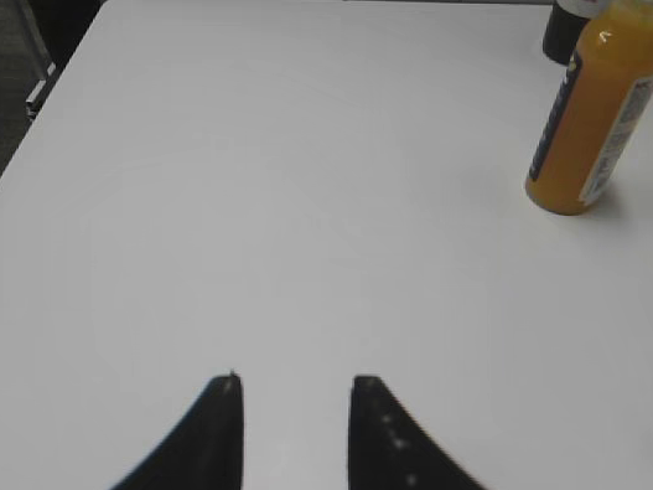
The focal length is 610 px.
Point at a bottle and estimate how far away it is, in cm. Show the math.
Position in the image: (623, 49)
Opposite edges: (567, 72), (642, 110)
Apparent size = sqrt((642 - 567)**2 + (110 - 72)**2) = 84 px
Real size ~ 5.2 cm
Depth = focal length * real size / apparent size = 610 * 5.2 / 84 = 37.8 cm
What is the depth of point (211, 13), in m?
0.687
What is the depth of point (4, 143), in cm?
158.2
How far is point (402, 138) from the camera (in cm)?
52.9
